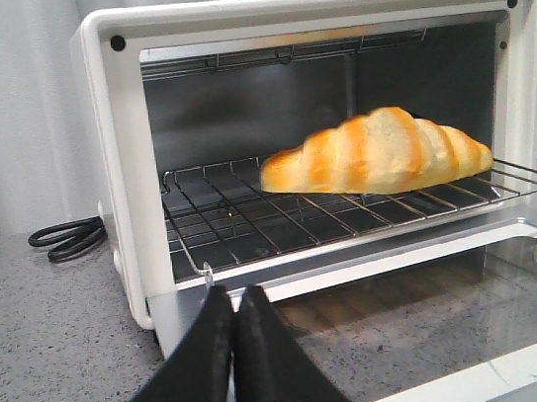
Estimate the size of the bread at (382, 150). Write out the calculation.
Real size: about 13.5 cm
Opposite edges: (288, 150), (489, 150)
Size in the image = 489 - 288 = 201 px
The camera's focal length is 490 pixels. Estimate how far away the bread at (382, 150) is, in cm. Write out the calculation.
Distance = focal length * real size / size in the image = 490 * 13.5 / 201 = 32.9 cm
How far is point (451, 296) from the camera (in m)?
0.325
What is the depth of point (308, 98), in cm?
57.2
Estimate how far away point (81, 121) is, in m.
0.558
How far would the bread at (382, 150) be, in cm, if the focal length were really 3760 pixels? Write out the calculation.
Distance = focal length * real size / size in the image = 3760 * 13.5 / 201 = 252.5 cm
